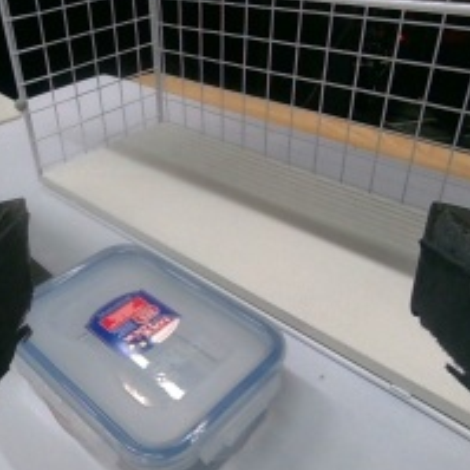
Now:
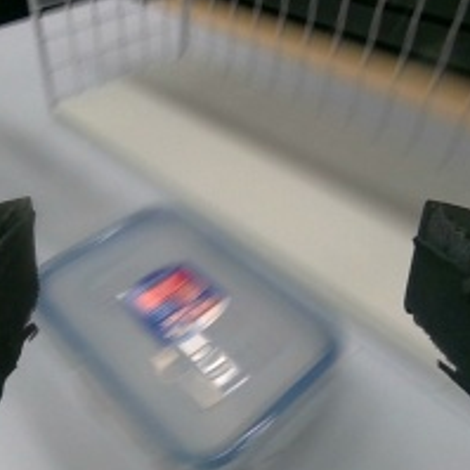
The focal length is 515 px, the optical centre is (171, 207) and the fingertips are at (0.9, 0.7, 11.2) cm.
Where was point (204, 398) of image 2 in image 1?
[159, 398]
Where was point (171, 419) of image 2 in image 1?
[129, 419]
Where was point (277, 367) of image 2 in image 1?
[224, 371]
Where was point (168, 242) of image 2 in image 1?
[128, 275]
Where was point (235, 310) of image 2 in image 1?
[185, 327]
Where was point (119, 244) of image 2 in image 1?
[84, 279]
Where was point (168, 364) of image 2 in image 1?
[127, 373]
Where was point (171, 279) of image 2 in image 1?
[129, 305]
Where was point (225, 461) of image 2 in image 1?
[180, 450]
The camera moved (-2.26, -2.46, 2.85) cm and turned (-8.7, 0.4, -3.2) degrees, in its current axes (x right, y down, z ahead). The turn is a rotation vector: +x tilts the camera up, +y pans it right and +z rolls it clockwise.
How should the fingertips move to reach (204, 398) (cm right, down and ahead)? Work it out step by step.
In image 1: (159, 398)
Lens distortion: small
With the camera's turn undone = (159, 398) rotated by (8.7, -0.4, 3.2) degrees = (148, 312)
Shift in y = 312 - 398 = -86 px
Pixels from centre = 312 - 207 = 105 px
Depth = (focal length * move down - pixels from centre * move ahead) / shift = (515 * (-2.46) - 105 * 2.85) / (-86) = (-1266.9 - 299.25) / (-86) = -1566.15 / (-86) = 18.2 cm
Right of the camera = (x - centre x) * depth / focal length = (204 - 171) * 18.2 / 515 = 1.2 cm
Down from the camera = (y - centre y) * depth / focal length = (398 - 207) * 18.2 / 515 = 6.7 cm
From the fingertips = (right, down, depth) - fingertips = (1.2, 6.7, 18.2) - (0.9, 0.7, 11.2) = (0.3, 6.0, 7.0) cm
Would closing now pinch that exact spot? no
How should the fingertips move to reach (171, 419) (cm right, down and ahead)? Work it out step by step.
In image 1: (129, 419)
Lens distortion: small
With the camera's turn undone = (129, 419) rotated by (8.7, -0.4, 3.2) degrees = (118, 330)
Shift in y = 330 - 419 = -89 px
Pixels from centre = 330 - 207 = 123 px
Depth = (focal length * move down - pixels from centre * move ahead) / shift = (515 * (-2.46) - 123 * 2.85) / (-89) = (-1266.9 - 350.55) / (-89) = -1617.45 / (-89) = 18.2 cm
Right of the camera = (x - centre x) * depth / focal length = (171 - 171) * 18.2 / 515 = 0.0 cm
Down from the camera = (y - centre y) * depth / focal length = (419 - 207) * 18.2 / 515 = 7.5 cm
From the fingertips = (right, down, depth) - fingertips = (0.0, 7.5, 18.2) - (0.9, 0.7, 11.2) = (-0.9, 6.8, 7.0) cm
Would closing now pinch that exact spot? no
